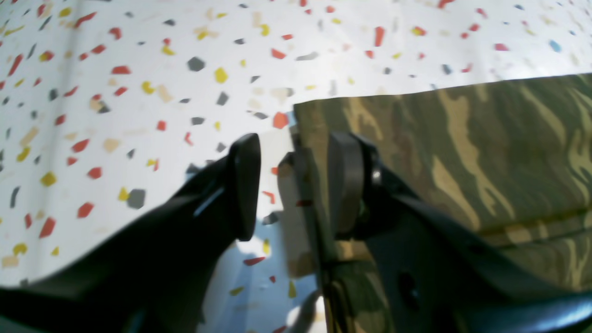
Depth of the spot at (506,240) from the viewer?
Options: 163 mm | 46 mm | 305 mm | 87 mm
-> 163 mm
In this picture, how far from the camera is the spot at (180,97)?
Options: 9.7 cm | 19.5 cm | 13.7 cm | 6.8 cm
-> 19.5 cm
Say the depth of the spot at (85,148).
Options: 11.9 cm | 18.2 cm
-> 18.2 cm
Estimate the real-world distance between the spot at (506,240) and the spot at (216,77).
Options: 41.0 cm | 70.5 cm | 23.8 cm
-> 23.8 cm
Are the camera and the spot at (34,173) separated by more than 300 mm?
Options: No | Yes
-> No
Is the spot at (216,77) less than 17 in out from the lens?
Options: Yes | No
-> Yes
